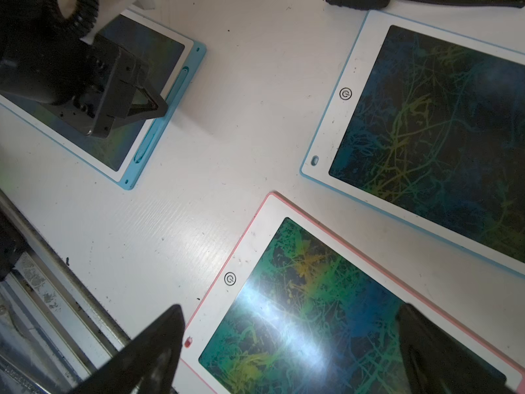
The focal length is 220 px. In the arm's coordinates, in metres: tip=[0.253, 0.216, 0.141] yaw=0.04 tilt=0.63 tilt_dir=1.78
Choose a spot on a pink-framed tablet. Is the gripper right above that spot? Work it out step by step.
Pink-framed tablet: at (292, 326)
Going straight down, the gripper lands at: (301, 270)
Offset right in the image ≈ -0.009 m
Offset up in the image ≈ -0.050 m
Image right, in the arm's axes = (cos(yaw), sin(yaw)) = (cos(0.04), sin(0.04)) = (0.999, 0.040)
Image up, in the arm's axes = (-sin(yaw), cos(yaw)) = (-0.040, 0.999)
Move = offset right · image right + offset up · image up = -0.009 · (0.999, 0.040) + (-0.050) · (-0.040, 0.999) = (-0.007, -0.050) m
Goal = tip + move = (0.253, 0.216) + (-0.007, -0.050) = (0.246, 0.166) m
Distance to move = √((-0.007)² + (-0.050)²) = 0.050 m
Lined up (within 0.02 m)? 0.050 ≥ 0.02, so no
